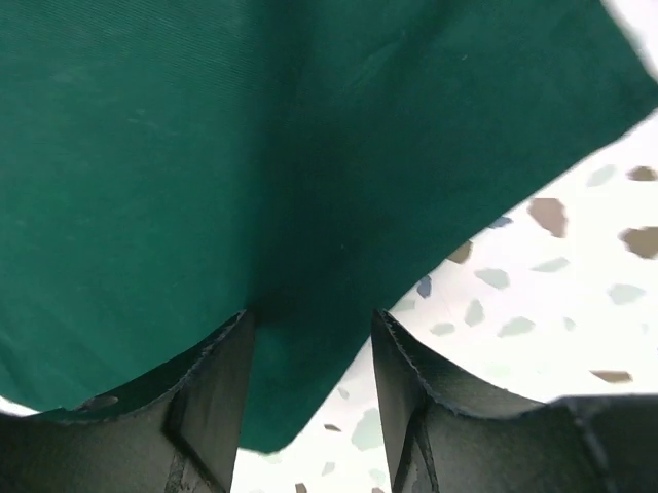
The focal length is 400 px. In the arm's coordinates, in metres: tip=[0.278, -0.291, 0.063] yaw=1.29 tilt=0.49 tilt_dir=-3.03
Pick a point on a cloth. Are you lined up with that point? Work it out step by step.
Cloth: at (211, 158)
Spot straight below the gripper: (330, 278)
Offset right in the picture ≈ -0.041 m
Offset up in the picture ≈ 0.054 m
Picture right, in the arm's axes = (cos(yaw), sin(yaw)) = (cos(1.29), sin(1.29)) = (0.277, 0.961)
Picture up, in the arm's axes = (-sin(yaw), cos(yaw)) = (-0.961, 0.277)
Move = offset right * picture right + offset up * picture up = -0.041 * (0.277, 0.961) + 0.054 * (-0.961, 0.277) = (-0.063, -0.024) m
Goal = tip + move = (0.278, -0.291) + (-0.063, -0.024) = (0.215, -0.315) m
Length of the move = sqrt((-0.063)^2 + (-0.024)^2) = 0.067 m
Lined up (within 0.02 m)? 0.067 >= 0.02, so no
